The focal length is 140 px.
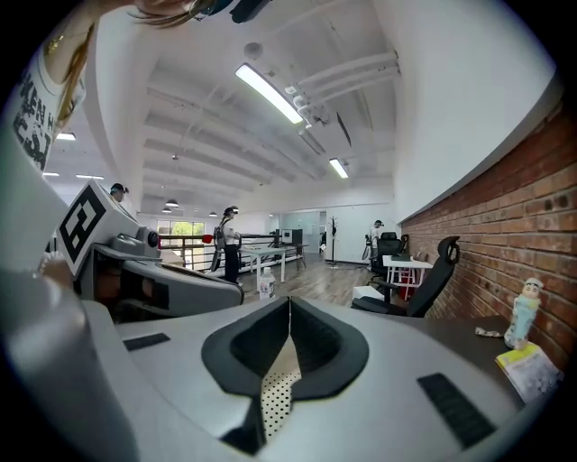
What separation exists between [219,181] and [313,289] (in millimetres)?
5355

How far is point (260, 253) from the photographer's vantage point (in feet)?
7.935

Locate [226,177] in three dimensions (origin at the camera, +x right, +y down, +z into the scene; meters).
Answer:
(-2.693, -2.245, 5.243)

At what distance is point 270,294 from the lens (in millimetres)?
580

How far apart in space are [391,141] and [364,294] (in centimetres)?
319.9

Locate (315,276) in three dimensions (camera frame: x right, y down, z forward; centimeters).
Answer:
(66.4, 123.5, 346.1)

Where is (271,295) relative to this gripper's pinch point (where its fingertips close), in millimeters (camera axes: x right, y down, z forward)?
(-77, 248, 479)

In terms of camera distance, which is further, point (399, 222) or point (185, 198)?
point (185, 198)

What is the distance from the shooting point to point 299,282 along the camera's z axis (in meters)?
2.991

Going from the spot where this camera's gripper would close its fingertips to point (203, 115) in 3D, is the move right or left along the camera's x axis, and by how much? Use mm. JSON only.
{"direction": "left", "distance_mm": 1723}

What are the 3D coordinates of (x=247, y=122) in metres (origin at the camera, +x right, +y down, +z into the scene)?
(-0.934, -2.365, 2.438)

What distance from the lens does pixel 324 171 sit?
5063 mm

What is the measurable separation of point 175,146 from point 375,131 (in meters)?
5.271

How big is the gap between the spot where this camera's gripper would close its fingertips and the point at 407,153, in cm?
264.6

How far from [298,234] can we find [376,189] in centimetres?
312.2

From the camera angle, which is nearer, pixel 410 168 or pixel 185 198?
pixel 410 168

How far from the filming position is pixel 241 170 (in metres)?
4.864

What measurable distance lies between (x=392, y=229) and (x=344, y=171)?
96.21 inches

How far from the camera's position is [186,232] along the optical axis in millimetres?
4765

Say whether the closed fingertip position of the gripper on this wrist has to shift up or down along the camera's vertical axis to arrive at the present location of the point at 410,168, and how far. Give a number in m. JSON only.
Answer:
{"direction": "up", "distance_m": 0.982}

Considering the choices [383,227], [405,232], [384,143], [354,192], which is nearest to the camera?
[384,143]

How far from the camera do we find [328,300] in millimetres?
2118

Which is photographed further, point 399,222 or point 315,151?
point 399,222

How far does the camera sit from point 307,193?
5.567 m

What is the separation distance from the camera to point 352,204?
181.18 inches

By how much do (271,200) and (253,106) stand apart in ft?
14.265

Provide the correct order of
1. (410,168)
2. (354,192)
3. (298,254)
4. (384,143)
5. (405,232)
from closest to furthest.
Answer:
(410,168), (384,143), (405,232), (354,192), (298,254)
